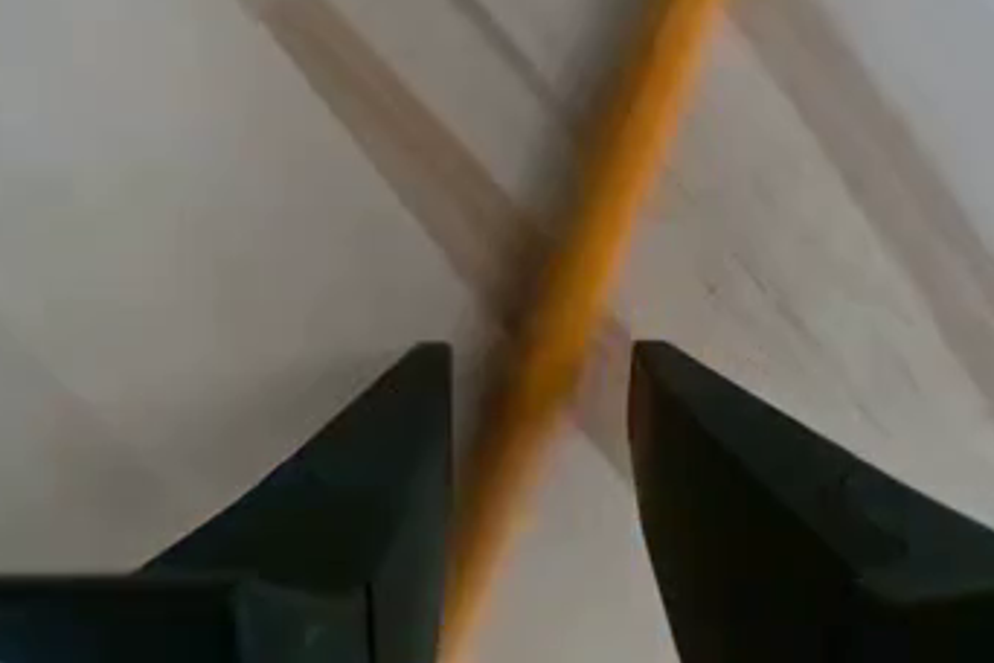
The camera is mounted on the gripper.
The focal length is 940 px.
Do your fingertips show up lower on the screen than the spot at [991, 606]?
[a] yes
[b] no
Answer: b
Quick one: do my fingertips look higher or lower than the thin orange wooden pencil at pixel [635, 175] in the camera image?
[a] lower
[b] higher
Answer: a
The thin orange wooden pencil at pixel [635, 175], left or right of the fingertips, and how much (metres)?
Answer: 0.010 metres right
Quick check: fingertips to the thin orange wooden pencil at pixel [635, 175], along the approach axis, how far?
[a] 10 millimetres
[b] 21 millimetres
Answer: a
